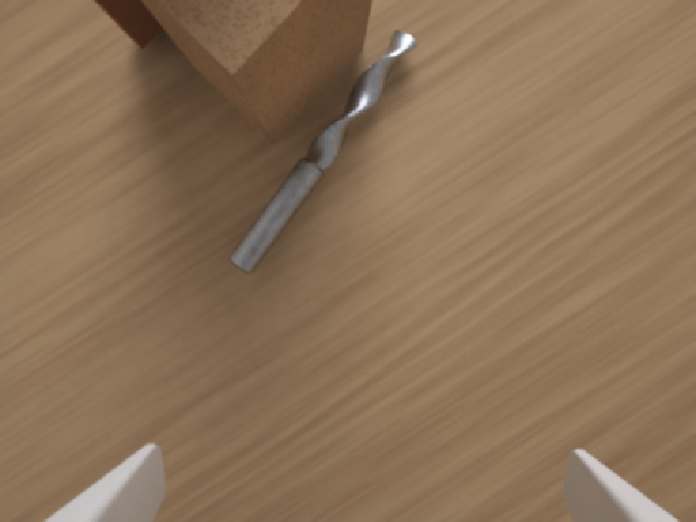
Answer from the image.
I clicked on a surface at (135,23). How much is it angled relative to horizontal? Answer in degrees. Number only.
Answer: 75
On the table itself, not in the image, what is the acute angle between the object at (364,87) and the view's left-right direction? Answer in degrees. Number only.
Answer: 54
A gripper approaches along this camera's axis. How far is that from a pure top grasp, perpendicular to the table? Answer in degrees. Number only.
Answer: 5
